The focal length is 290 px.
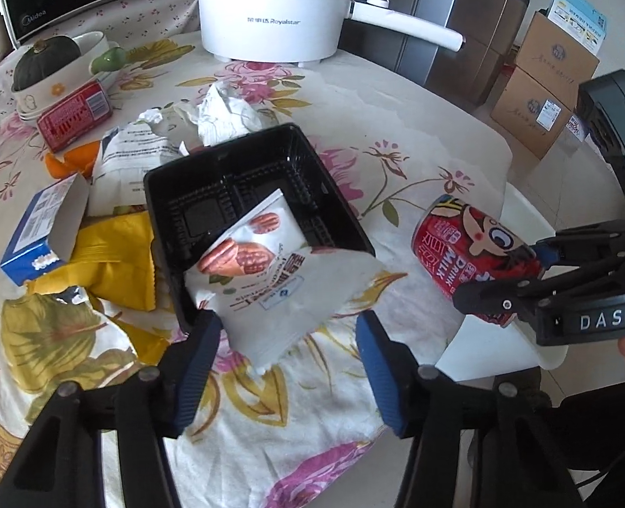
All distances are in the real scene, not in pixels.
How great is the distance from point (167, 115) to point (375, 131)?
222 mm

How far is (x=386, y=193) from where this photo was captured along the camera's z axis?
0.773ft

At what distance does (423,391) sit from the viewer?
0.236ft

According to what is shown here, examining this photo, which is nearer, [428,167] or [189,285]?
[189,285]

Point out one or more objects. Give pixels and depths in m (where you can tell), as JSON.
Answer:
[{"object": "white nut packet", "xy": [271, 272]}, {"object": "yellow wrapper", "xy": [115, 258], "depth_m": 0.154}, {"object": "white electric pot", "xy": [271, 3], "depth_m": 0.246}, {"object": "squash", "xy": [47, 62]}, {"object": "black plastic tray", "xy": [252, 182], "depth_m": 0.196}]

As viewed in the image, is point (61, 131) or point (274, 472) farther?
point (61, 131)

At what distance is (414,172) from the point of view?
25.7cm

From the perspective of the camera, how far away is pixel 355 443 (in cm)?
14.9

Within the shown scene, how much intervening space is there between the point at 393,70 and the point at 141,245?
1.884ft

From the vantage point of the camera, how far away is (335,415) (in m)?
0.148

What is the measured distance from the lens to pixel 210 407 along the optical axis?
140mm

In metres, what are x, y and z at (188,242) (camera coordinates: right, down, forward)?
(-0.076, -0.007, 0.166)

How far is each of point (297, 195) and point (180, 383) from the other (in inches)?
6.03

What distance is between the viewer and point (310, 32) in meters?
0.298

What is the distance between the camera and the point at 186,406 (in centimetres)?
7.1

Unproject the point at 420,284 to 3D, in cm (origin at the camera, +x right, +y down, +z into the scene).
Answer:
(7.6, 2.2, 19.4)

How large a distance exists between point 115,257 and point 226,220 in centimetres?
7.8

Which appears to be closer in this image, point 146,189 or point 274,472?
point 274,472
